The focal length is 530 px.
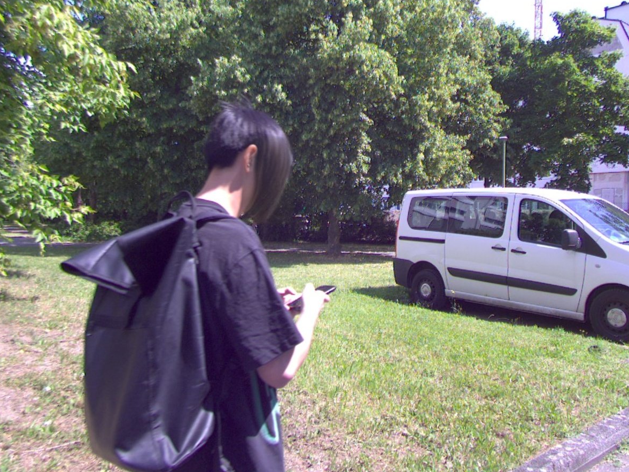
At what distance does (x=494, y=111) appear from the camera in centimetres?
2131

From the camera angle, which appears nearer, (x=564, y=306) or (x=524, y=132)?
(x=564, y=306)

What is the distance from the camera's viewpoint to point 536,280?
7.06 m

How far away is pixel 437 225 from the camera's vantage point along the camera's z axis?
28.3ft

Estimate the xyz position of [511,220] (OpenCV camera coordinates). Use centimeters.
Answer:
(279, -22, 742)

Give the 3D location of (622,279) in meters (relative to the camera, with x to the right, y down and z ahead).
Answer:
(3.65, 0.49, 6.17)

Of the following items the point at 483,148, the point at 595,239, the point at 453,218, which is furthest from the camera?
the point at 483,148

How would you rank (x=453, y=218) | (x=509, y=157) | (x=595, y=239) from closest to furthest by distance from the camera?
1. (x=595, y=239)
2. (x=453, y=218)
3. (x=509, y=157)

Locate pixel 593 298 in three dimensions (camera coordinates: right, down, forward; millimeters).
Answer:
(3527, 750, 6604)

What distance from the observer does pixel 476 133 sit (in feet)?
71.5

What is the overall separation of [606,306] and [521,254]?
48.6 inches

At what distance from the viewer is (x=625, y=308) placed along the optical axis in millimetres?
6170

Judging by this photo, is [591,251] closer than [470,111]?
Yes

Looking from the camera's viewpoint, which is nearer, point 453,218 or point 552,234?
point 552,234

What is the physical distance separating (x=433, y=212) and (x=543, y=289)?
2.35 meters

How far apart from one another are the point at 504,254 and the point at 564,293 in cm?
98

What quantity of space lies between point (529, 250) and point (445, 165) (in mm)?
9770

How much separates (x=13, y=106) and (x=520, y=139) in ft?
70.4

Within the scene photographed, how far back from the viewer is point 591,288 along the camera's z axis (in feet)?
21.3

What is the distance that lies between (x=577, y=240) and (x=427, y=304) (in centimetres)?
273

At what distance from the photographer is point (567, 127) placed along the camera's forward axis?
21.2m

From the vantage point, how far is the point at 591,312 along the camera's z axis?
6506mm

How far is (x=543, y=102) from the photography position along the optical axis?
24.1 metres
